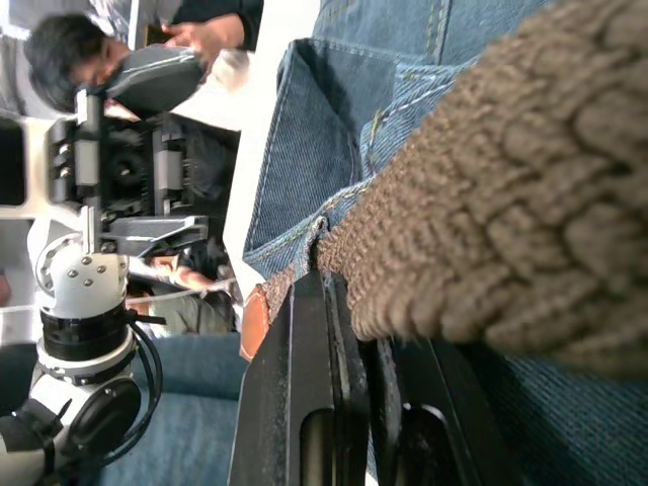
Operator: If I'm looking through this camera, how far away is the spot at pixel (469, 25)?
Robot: ~142 mm
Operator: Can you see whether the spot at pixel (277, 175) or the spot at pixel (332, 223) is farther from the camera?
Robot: the spot at pixel (277, 175)
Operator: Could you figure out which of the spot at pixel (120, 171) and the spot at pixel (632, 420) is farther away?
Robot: the spot at pixel (120, 171)
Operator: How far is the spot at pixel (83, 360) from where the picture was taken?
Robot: ~286 mm
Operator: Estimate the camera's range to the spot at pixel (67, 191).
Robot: ~173 mm
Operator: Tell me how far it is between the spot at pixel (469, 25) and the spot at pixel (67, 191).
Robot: ~178 mm
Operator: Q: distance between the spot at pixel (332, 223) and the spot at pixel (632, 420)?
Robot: ~85 mm
